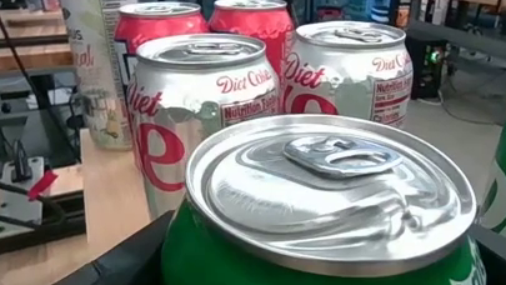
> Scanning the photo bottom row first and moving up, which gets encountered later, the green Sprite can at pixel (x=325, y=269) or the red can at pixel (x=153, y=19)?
the red can
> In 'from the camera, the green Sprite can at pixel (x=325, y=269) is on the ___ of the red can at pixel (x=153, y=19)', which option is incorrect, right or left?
left
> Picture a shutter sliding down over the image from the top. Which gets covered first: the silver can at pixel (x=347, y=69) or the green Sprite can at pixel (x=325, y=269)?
the silver can
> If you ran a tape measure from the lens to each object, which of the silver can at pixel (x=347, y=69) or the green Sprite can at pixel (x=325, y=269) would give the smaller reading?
the green Sprite can
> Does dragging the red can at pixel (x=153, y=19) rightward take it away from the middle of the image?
no
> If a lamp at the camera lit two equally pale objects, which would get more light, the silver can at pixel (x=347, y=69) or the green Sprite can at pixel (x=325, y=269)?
the green Sprite can
